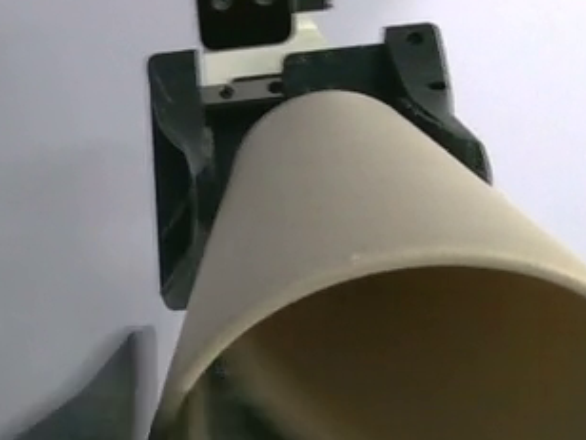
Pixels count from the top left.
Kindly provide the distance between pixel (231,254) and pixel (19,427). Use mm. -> 756 mm
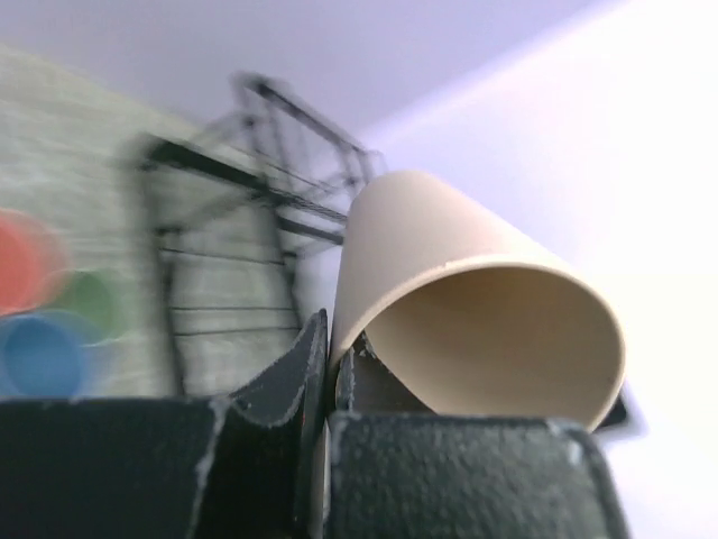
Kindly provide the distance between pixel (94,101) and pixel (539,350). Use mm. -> 705 mm
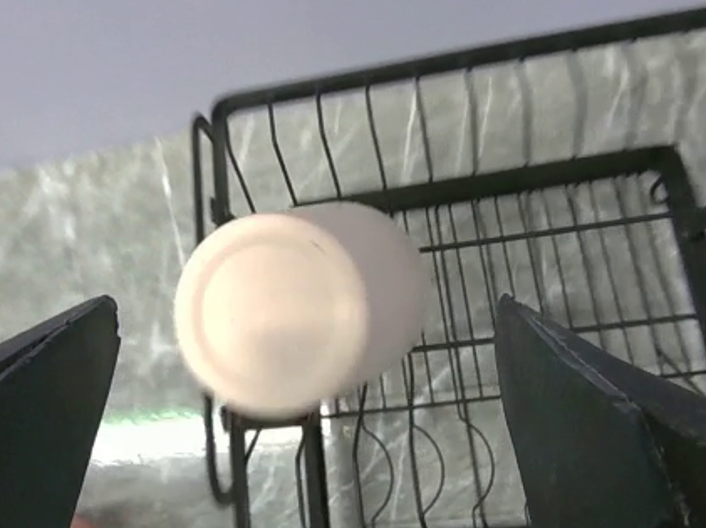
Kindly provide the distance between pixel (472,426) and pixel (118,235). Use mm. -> 346 mm
